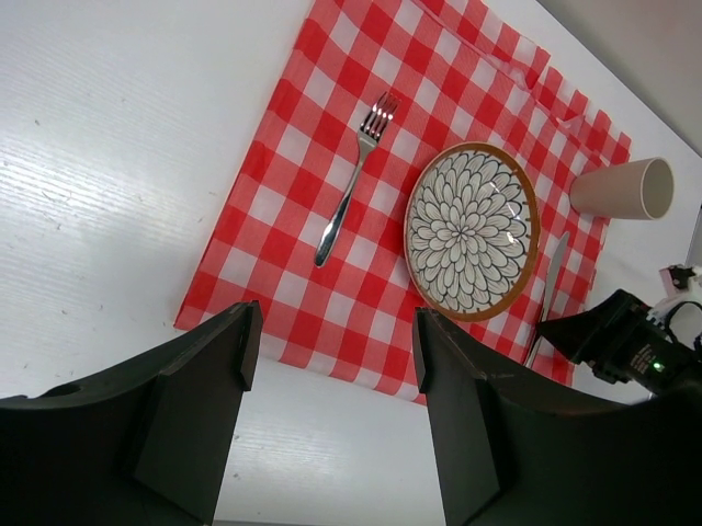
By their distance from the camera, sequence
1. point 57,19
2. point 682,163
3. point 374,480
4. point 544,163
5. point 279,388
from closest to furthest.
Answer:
point 57,19 → point 279,388 → point 374,480 → point 544,163 → point 682,163

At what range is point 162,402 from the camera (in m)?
0.08

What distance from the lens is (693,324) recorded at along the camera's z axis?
0.46 m

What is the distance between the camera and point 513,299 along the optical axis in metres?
0.53

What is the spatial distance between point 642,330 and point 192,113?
0.51m

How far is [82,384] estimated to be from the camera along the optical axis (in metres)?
0.08

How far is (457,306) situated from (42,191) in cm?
41.9

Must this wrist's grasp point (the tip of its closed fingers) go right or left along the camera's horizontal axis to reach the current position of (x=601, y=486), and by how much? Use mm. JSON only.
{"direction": "right", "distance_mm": 34}

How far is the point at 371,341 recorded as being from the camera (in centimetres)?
46.6

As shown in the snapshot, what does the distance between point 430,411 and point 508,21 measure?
0.56m

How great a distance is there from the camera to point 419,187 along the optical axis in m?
0.46

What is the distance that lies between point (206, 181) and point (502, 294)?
36.4 cm

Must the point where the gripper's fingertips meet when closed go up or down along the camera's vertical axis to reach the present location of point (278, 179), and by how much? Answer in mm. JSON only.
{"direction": "up", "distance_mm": 100}

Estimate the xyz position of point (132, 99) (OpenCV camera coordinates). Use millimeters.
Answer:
(-182, -140, 355)

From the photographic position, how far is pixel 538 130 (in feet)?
1.85

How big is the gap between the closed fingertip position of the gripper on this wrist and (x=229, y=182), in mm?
284

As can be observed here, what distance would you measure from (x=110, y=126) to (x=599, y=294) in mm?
679

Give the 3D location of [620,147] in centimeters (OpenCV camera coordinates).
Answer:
(41.0, -18.2, 65.0)

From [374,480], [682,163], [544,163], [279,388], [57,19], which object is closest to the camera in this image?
[57,19]

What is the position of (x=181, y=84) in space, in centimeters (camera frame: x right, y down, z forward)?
(-14.7, -15.8, 37.1)

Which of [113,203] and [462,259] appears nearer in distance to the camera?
[113,203]

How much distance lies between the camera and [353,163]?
447mm

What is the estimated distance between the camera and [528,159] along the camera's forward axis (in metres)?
0.56

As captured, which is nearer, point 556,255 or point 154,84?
point 154,84

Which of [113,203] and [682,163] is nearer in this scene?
[113,203]

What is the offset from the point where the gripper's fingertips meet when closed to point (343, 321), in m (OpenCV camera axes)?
(-0.001, 0.041, 0.304)

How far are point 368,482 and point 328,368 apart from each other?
0.16 m
